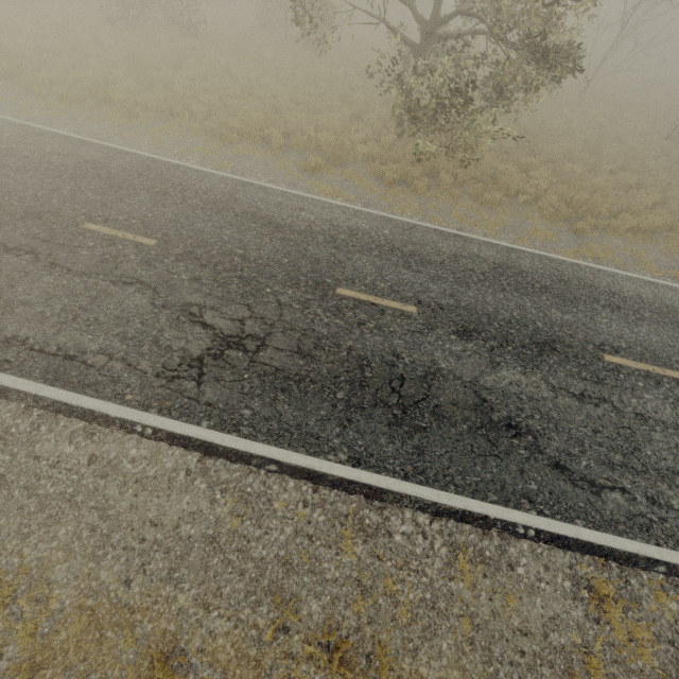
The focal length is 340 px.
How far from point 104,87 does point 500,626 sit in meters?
17.3

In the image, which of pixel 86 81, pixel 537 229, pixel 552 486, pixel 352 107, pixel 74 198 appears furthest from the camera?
pixel 352 107

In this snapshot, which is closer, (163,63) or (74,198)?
(74,198)

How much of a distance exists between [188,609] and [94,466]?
233 centimetres

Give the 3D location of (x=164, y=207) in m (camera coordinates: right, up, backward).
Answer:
(-4.24, 3.21, -8.25)

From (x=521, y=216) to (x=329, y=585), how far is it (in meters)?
11.5

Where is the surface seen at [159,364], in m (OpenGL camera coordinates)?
(-3.03, -0.42, -5.72)

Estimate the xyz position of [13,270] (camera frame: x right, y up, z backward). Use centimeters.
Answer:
(-620, 132, -645)

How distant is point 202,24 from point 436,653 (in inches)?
1045

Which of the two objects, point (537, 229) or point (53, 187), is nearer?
point (53, 187)

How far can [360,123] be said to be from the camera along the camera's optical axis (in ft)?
45.0

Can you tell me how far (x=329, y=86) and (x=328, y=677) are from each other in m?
18.8

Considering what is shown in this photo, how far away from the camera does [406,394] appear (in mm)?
6012

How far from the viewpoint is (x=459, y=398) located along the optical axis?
6.10 m

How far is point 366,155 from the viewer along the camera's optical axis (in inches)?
478

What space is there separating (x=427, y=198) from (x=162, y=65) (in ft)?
40.0

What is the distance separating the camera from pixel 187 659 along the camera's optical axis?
3.71 metres

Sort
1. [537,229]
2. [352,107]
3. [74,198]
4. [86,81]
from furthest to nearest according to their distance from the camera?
[352,107] → [86,81] → [537,229] → [74,198]

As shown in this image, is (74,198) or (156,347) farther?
(74,198)

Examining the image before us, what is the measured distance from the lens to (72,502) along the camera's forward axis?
14.9ft

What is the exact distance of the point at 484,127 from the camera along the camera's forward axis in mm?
8898

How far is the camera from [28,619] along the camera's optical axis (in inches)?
150

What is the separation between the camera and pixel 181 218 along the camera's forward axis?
26.5 ft
